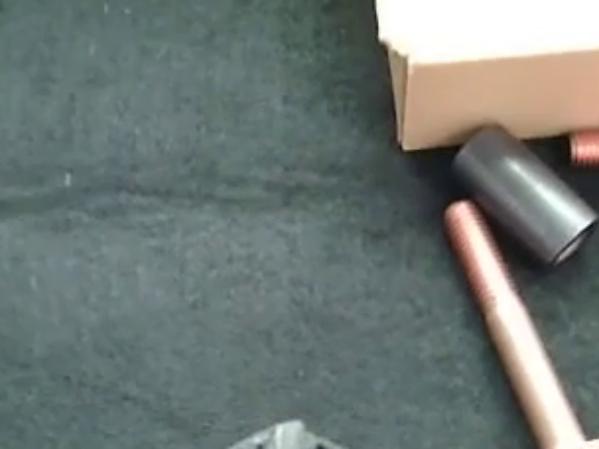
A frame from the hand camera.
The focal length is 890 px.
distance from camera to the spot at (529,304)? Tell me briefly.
Roughly 21.2 cm from the viewpoint.
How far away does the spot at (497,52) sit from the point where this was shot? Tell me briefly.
Estimated at 20.2 cm.
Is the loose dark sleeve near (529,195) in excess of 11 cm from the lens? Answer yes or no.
Yes
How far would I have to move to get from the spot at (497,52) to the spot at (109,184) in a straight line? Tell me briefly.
Roughly 11.1 cm.
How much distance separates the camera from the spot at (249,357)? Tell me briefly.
Estimated at 22.2 cm.
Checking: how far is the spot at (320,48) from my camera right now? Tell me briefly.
Approximately 26.3 cm.
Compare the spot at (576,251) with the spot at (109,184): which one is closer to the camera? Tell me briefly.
The spot at (576,251) is nearer.
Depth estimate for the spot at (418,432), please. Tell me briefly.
That's 20.7 cm.
